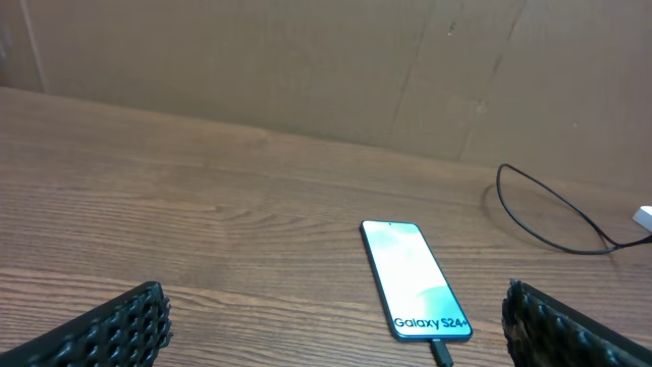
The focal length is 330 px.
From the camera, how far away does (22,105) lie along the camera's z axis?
516 mm

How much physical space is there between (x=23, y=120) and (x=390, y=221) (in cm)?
54.4

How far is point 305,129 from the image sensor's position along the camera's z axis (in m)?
0.628

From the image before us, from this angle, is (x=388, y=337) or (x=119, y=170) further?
(x=119, y=170)

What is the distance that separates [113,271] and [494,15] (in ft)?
2.030

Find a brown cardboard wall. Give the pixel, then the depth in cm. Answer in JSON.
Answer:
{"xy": [306, 61], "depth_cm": 56.5}

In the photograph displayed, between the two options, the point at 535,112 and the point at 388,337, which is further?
the point at 535,112

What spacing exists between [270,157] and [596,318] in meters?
0.450

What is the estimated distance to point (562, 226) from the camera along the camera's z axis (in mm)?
502

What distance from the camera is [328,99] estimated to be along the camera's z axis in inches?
23.53

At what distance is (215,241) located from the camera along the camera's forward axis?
340 millimetres

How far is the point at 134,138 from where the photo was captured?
0.494 m

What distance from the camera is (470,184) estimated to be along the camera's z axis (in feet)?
1.879

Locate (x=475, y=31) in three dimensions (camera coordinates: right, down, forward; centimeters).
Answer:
(24.2, -25.0, 53.7)

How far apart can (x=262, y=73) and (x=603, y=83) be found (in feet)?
1.976

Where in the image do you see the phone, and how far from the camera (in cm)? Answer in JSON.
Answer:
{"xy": [413, 275], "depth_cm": 34.1}

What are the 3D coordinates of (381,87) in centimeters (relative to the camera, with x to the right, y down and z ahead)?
(9.6, -17.1, 58.4)

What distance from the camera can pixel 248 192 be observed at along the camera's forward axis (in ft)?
1.402

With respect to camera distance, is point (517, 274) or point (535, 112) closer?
point (517, 274)
